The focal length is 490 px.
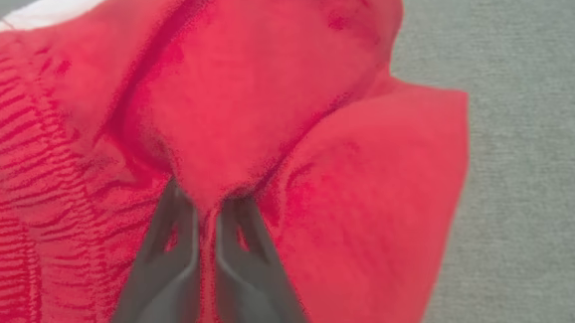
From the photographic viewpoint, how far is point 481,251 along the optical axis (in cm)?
19.5

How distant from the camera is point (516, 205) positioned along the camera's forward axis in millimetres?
204

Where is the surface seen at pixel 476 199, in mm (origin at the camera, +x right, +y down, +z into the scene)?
(74, 15, 205)

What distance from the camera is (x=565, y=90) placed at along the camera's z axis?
0.232m

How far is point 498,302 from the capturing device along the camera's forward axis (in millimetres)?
187

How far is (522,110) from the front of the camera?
226 mm

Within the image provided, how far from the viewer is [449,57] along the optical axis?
0.795 feet

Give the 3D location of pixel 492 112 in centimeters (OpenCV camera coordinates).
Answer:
(8.9, -2.1, 22.5)

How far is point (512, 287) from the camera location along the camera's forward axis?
18.9 centimetres

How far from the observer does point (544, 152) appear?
216mm

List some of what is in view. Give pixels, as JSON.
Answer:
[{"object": "red garment", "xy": [267, 33]}]
